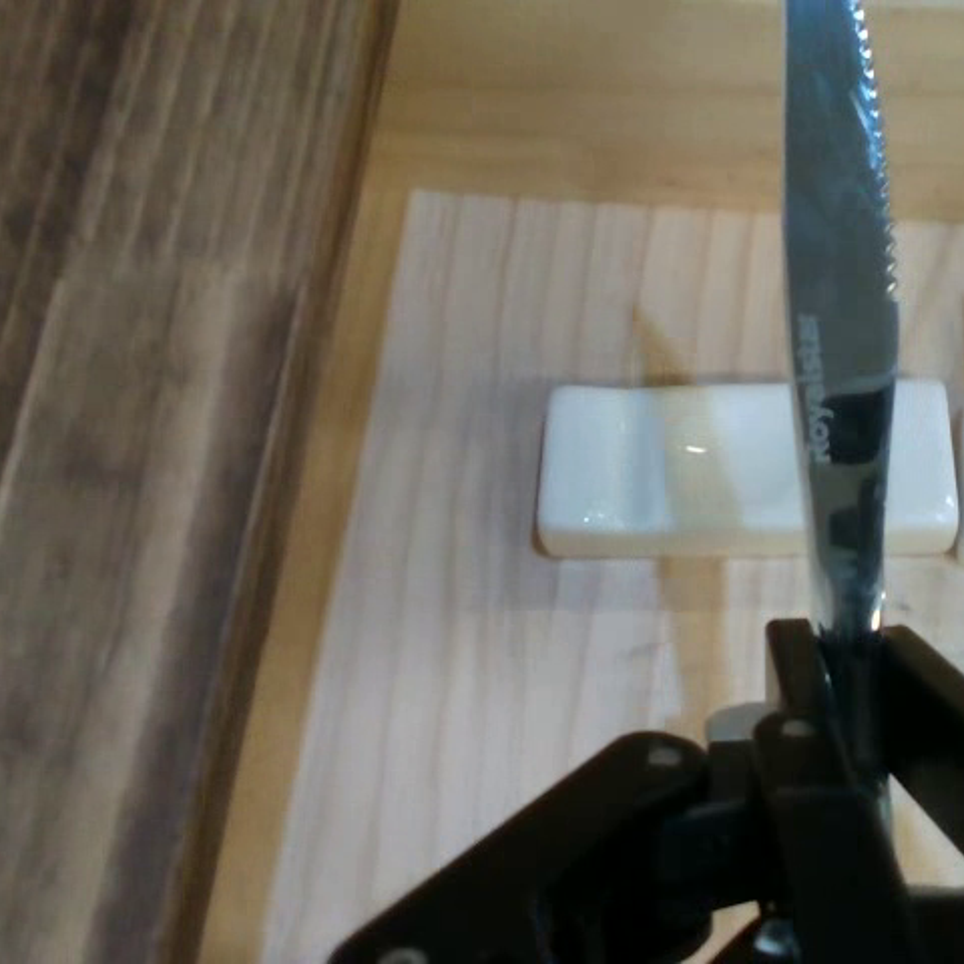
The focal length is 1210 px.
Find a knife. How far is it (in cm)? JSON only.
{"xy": [840, 270], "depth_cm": 14.9}
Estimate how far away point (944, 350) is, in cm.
33.3
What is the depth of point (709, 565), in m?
0.317
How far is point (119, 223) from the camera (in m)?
0.238
